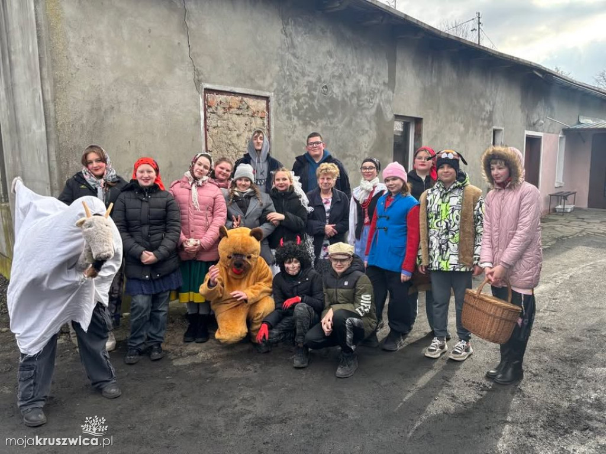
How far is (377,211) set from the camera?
14.7 feet

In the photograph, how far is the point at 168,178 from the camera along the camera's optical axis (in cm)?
583

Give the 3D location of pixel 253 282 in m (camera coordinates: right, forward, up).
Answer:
(-0.50, 4.56, -0.56)

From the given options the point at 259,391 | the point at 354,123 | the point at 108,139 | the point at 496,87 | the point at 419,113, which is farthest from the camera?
the point at 496,87

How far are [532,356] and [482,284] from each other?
1.19 meters

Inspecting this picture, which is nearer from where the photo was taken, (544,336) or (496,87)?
(544,336)

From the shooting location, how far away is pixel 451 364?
4.10 m

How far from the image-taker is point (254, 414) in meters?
3.29

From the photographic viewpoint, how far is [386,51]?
858cm

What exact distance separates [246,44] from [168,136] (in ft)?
5.99

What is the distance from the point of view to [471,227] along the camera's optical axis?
3.98 metres

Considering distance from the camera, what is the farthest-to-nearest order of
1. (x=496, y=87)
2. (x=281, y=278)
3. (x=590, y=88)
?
1. (x=590, y=88)
2. (x=496, y=87)
3. (x=281, y=278)

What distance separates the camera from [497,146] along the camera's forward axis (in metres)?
3.71

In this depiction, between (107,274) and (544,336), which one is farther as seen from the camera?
(544,336)

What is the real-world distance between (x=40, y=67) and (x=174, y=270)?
262cm

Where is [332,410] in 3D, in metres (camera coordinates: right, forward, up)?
(0.22, 3.32, -1.35)

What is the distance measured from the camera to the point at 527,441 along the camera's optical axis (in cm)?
292

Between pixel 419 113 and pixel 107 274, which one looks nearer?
pixel 107 274

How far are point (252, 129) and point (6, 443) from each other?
4.77 m

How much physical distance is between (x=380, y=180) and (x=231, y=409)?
6.14m

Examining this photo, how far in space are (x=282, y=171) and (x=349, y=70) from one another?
392cm

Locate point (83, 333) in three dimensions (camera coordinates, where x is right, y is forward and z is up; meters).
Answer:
(-1.66, 3.42, -0.81)

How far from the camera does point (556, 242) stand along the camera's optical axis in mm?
9852
